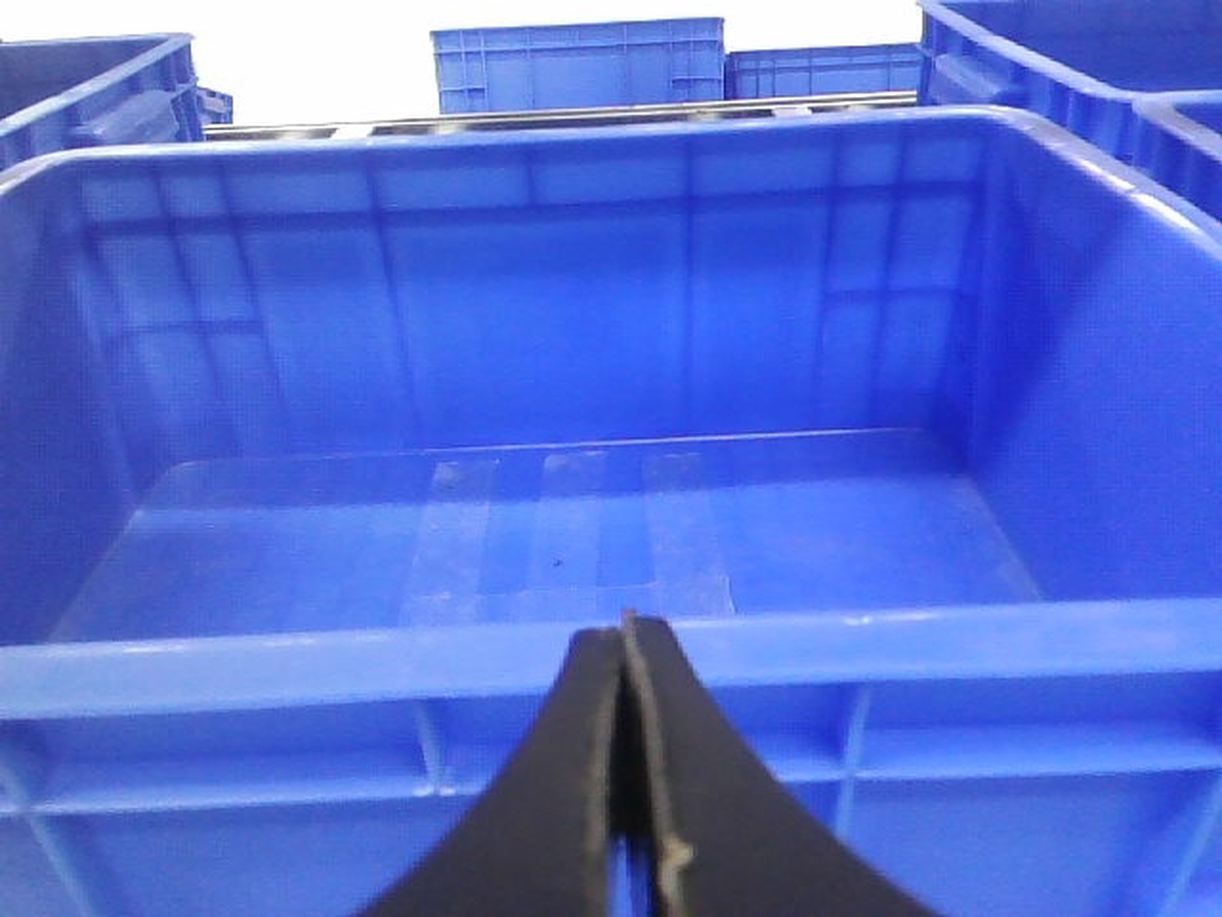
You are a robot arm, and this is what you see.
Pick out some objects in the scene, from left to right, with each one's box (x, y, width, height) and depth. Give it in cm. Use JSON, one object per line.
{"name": "blue plastic bin", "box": [0, 109, 1222, 808], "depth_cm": 46.5}
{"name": "blue plastic bin", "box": [0, 34, 202, 134], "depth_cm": 50.9}
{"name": "blue plastic bin", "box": [432, 19, 292, 96], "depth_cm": 115.3}
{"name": "blue plastic bin", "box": [726, 44, 196, 55], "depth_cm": 134.0}
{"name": "blue plastic bin", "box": [918, 0, 304, 160], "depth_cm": 64.9}
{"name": "blue plastic bin", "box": [1136, 92, 86, 128], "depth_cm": 35.4}

